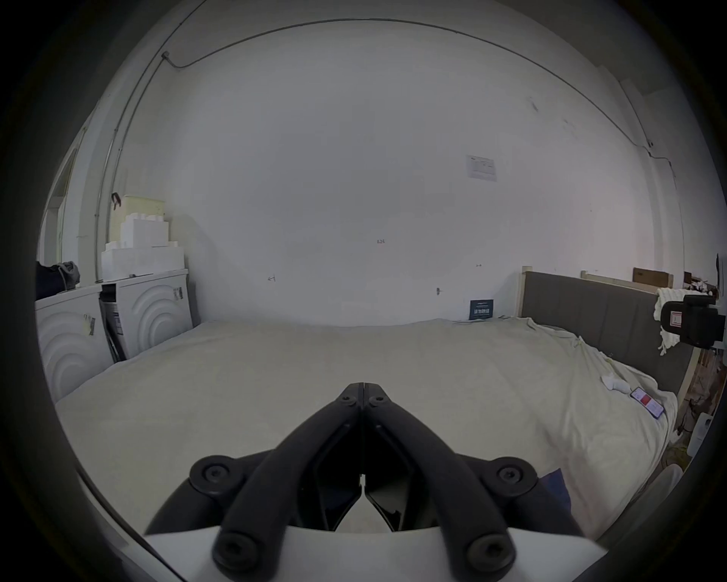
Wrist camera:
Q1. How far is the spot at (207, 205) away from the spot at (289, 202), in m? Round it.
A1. 0.62 m

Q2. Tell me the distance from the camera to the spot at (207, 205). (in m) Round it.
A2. 1.11 m

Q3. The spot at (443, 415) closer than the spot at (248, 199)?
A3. Yes

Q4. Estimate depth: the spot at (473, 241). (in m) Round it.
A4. 1.17 m

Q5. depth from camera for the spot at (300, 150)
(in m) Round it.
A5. 1.07 m

